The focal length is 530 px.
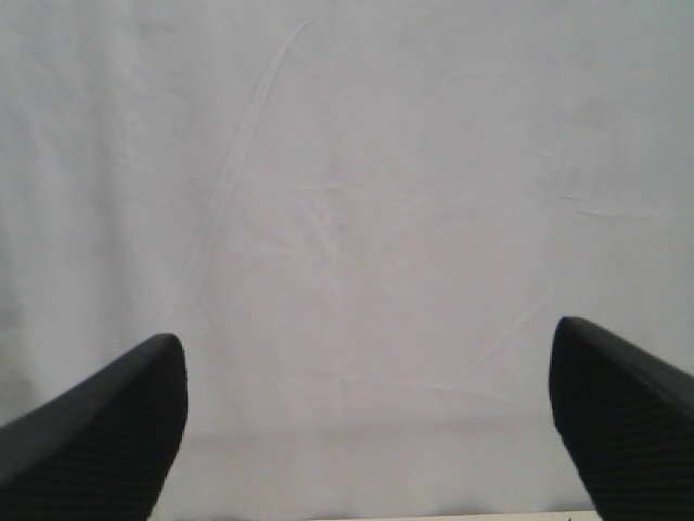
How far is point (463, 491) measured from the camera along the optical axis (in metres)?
0.66

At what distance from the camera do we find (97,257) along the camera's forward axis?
641 mm

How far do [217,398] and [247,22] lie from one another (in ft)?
1.48

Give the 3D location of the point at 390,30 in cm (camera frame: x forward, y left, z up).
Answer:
(62.0, -5.2, 24.2)

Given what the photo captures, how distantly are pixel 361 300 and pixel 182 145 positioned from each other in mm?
280

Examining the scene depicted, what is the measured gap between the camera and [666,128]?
61.1cm

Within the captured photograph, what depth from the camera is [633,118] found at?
2.012 feet

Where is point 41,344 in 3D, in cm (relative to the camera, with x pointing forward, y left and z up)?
(65.3, 36.8, -12.5)

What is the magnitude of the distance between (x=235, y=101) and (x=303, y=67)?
88 mm

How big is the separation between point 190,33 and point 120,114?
125 mm

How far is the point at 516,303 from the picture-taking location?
0.63m

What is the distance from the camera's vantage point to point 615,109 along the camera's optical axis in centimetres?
61.4

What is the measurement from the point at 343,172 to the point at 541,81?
9.80 inches

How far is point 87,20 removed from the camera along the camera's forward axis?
2.071ft

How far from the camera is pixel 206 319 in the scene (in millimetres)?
649

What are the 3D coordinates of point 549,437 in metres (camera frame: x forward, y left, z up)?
(0.646, -0.243, -0.236)

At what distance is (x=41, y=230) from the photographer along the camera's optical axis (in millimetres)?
641

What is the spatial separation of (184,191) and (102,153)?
10.5 cm
